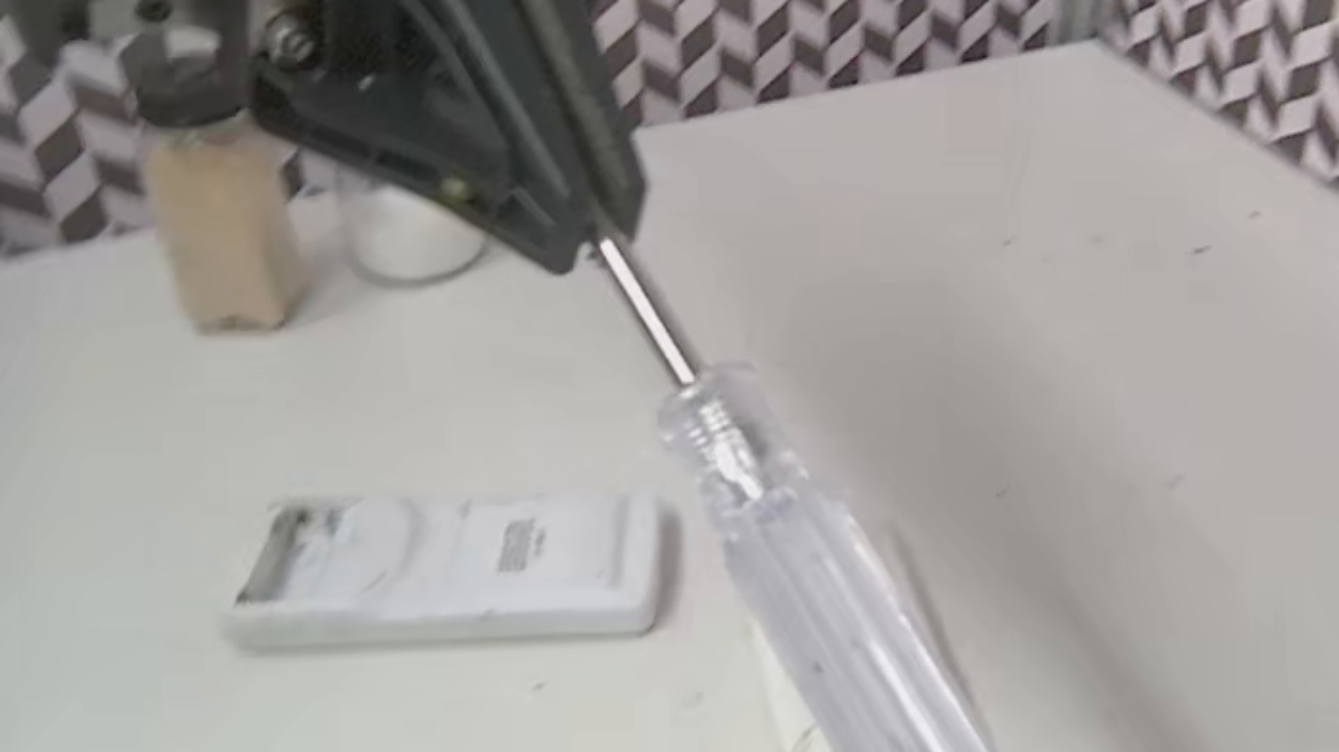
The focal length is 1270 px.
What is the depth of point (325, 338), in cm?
58.1
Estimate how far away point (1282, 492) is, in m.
0.496
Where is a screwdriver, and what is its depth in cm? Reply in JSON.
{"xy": [831, 603], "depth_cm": 15.8}
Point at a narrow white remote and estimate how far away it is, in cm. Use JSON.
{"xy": [382, 570], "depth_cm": 43.0}
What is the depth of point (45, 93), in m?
0.656
